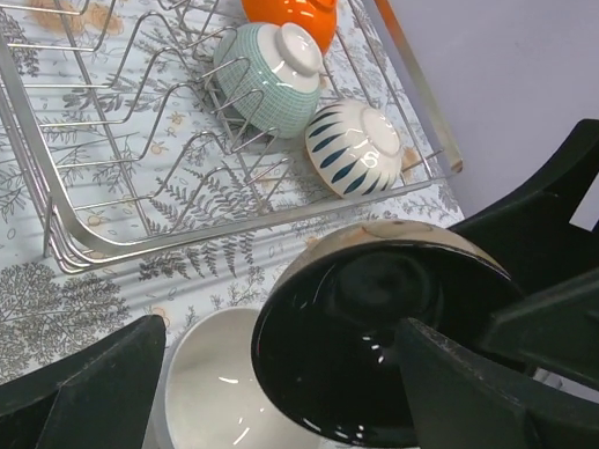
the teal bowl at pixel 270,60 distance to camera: 38 cm.
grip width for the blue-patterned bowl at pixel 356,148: 9 cm.
